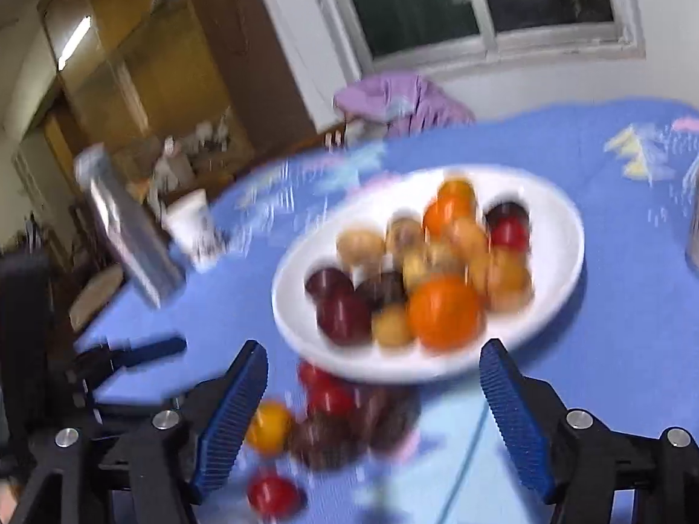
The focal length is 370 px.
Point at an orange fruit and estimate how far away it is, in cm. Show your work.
Pixel: (444, 310)
Opposite edges: (411, 329), (478, 296)
Apparent span = sqrt((478 - 411)**2 + (329 - 296)**2) = 75 px
True span ~ 4.6 cm
Distance from the camera = focal length * true span / apparent span = 370 * 4.6 / 75 = 22.7 cm
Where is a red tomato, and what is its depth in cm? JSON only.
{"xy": [512, 234], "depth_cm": 27.7}
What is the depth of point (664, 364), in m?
0.169
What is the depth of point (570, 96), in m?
1.134
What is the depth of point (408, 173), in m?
0.494
